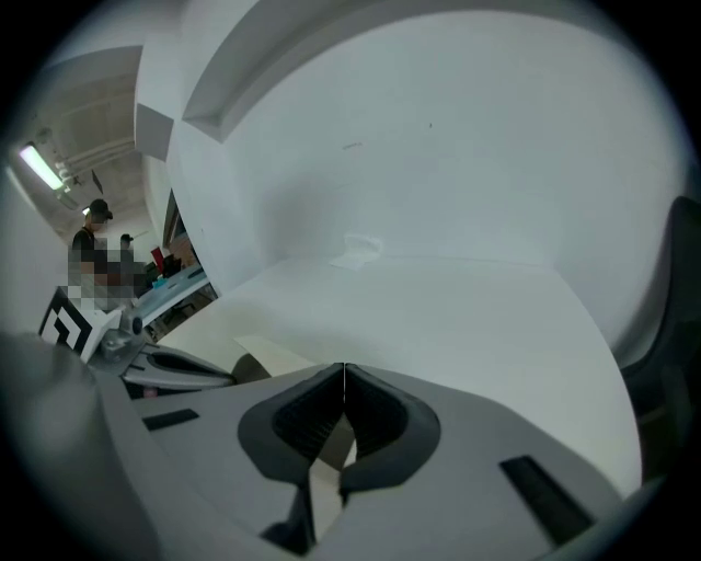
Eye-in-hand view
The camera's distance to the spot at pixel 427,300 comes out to 249 millimetres.
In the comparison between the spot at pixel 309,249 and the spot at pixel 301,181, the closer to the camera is the spot at pixel 301,181.
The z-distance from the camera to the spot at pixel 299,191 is 442 millimetres.
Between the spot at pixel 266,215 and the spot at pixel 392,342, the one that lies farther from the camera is the spot at pixel 266,215.
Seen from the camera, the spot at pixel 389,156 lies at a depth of 291 millimetres.
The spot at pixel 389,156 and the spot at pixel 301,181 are 256 millimetres apart.
